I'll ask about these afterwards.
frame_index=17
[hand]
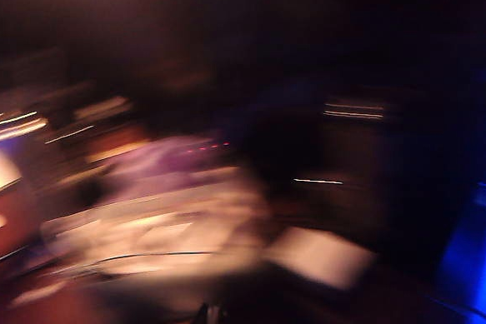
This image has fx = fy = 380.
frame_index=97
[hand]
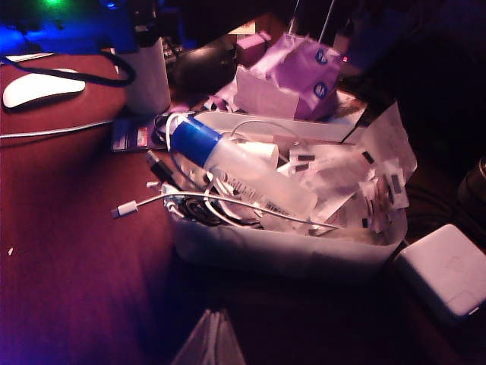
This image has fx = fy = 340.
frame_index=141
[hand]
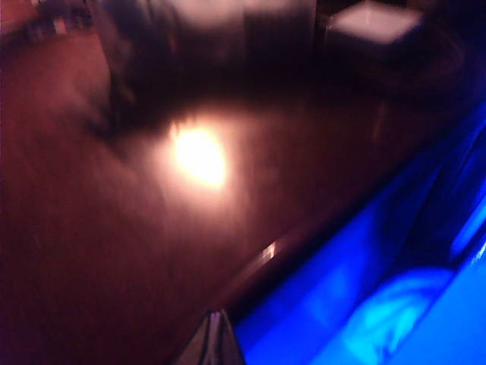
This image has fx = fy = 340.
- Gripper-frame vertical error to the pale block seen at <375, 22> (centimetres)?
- 3.2 cm up
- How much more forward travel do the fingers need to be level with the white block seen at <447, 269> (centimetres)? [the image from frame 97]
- Approximately 19.0 cm
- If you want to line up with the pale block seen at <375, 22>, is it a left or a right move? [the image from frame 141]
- Right
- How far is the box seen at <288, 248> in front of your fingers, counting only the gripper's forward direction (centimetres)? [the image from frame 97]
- Approximately 17.3 cm
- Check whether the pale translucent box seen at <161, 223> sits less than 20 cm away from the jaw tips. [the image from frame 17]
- No
